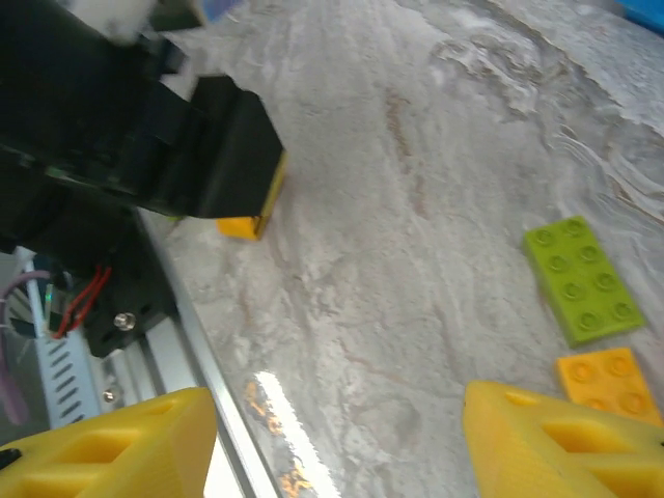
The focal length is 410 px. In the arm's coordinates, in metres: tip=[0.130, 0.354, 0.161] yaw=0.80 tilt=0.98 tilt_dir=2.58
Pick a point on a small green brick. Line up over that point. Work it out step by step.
Small green brick: pixel (588, 298)
Spot straight below the gripper: (418, 441)
Offset right in the image ≈ 0.094 m
Offset up in the image ≈ 0.060 m
Image right, in the arm's axes = (cos(yaw), sin(yaw)) = (cos(0.80), sin(0.80)) = (0.697, 0.717)
Image up, in the arm's axes = (-sin(yaw), cos(yaw)) = (-0.717, 0.697)
Move = offset right × image right + offset up × image up = 0.094 × (0.697, 0.717) + 0.060 × (-0.717, 0.697) = (0.022, 0.109) m
Goal = tip + move = (0.130, 0.354) + (0.022, 0.109) = (0.152, 0.463) m
Distance to move = √(0.022² + 0.109²) = 0.111 m
Lined up to begin with (within 0.02 m)? 0.111 ≥ 0.02, so no
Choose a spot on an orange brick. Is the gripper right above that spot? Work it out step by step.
Orange brick: pixel (605, 381)
Spot straight below the gripper: (418, 441)
Offset right in the image ≈ 0.089 m
Offset up in the image ≈ 0.020 m
Image right, in the arm's axes = (cos(yaw), sin(yaw)) = (cos(0.80), sin(0.80)) = (0.697, 0.717)
Image up, in the arm's axes = (-sin(yaw), cos(yaw)) = (-0.717, 0.697)
Move = offset right × image right + offset up × image up = 0.089 × (0.697, 0.717) + 0.020 × (-0.717, 0.697) = (0.048, 0.078) m
Goal = tip + move = (0.130, 0.354) + (0.048, 0.078) = (0.178, 0.432) m
Distance to move = √(0.048² + 0.078²) = 0.092 m
Lined up (within 0.02 m)? 0.092 ≥ 0.02, so no
